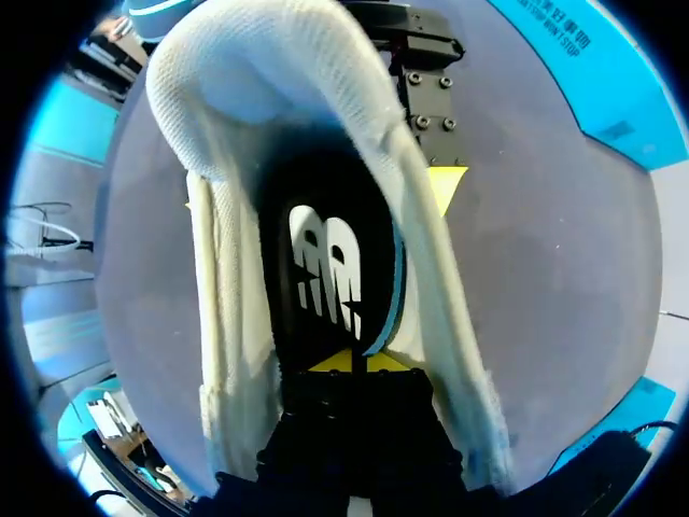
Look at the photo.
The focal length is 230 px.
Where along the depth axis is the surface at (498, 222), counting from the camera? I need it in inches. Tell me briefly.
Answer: Roughly 5.0 inches from the viewpoint.
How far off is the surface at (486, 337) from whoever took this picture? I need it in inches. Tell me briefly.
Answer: I'd estimate 5.1 inches.
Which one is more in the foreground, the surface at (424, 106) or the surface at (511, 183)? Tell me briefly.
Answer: The surface at (424, 106) sits closer.
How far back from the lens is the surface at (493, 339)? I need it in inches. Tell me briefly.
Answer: About 5.1 inches from the camera.
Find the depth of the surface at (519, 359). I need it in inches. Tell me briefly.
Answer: It's 5.1 inches away.
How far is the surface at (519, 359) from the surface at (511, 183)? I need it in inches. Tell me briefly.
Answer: Around 5.1 inches, point to point.
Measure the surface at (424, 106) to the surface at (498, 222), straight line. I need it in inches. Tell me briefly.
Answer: Straight line: 3.7 inches.
